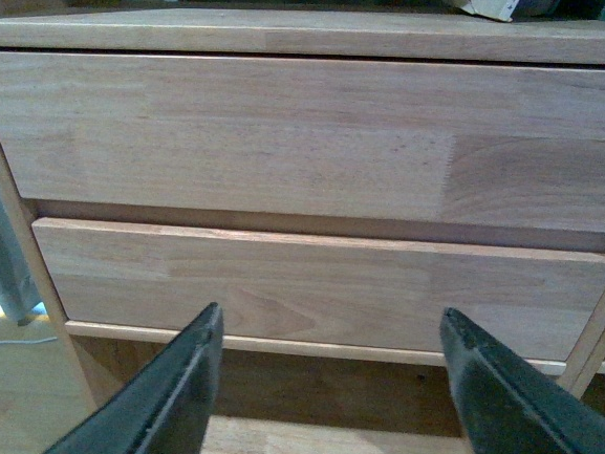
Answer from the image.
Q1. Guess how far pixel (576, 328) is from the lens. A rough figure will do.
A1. roughly 42 cm

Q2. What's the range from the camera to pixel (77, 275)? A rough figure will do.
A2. roughly 43 cm

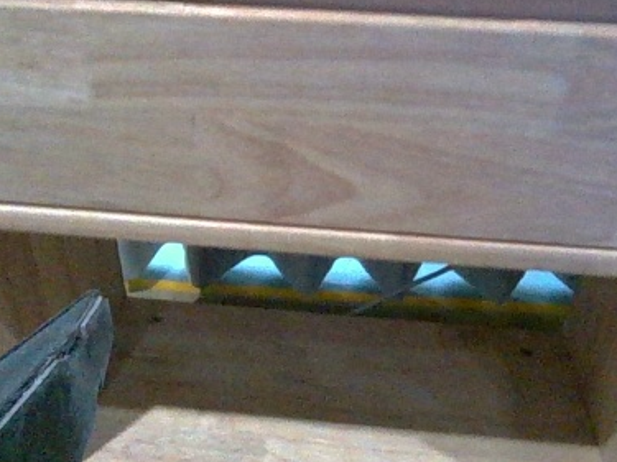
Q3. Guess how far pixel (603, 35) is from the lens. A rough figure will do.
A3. roughly 31 cm

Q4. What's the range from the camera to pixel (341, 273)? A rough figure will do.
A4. roughly 92 cm

